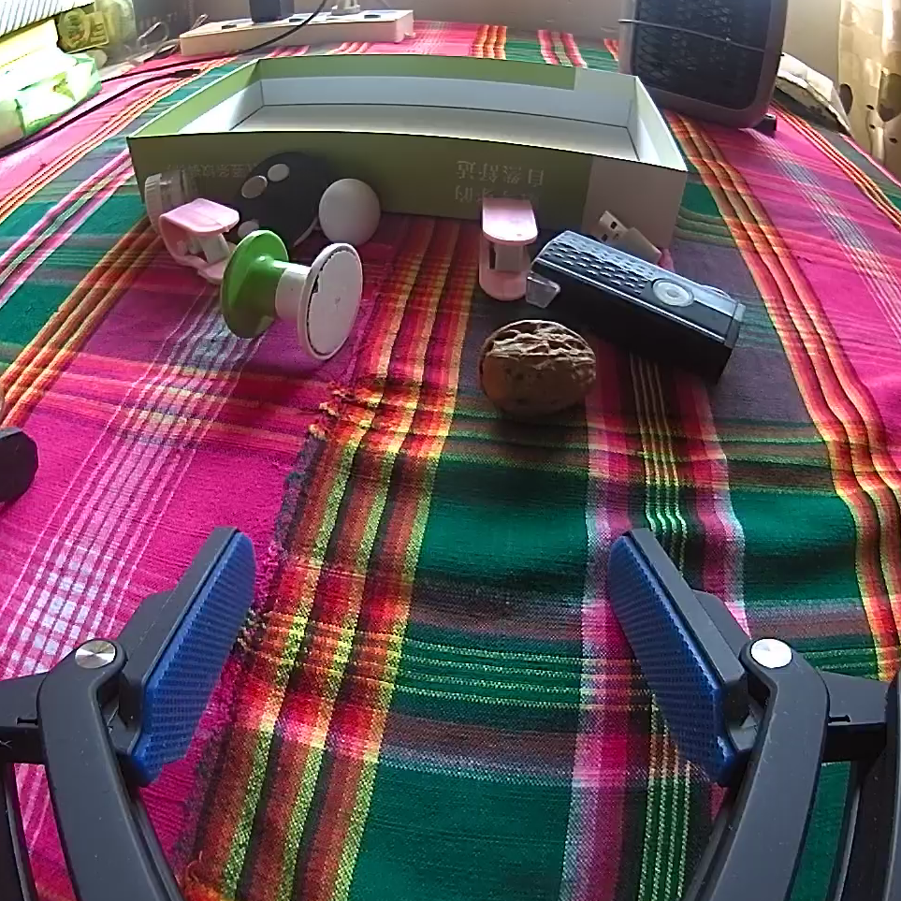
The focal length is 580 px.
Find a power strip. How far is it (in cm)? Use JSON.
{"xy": [308, 32], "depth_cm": 49.4}
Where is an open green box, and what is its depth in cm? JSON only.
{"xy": [414, 173], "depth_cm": 20.9}
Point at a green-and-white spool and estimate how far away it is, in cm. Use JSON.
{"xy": [292, 295], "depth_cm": 15.2}
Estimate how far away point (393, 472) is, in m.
0.137
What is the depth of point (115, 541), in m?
0.121
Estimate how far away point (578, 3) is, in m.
0.576
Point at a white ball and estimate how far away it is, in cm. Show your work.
Location: (350, 208)
Opposite edges: (318, 205), (380, 217)
Size in the image = sqrt((380 - 318)**2 + (217 - 205)**2) = 63 px
Actual size ~ 2.3 cm
Distance from the camera = focal length * actual size / size in the image = 580 * 2.3 / 63 = 21.2 cm
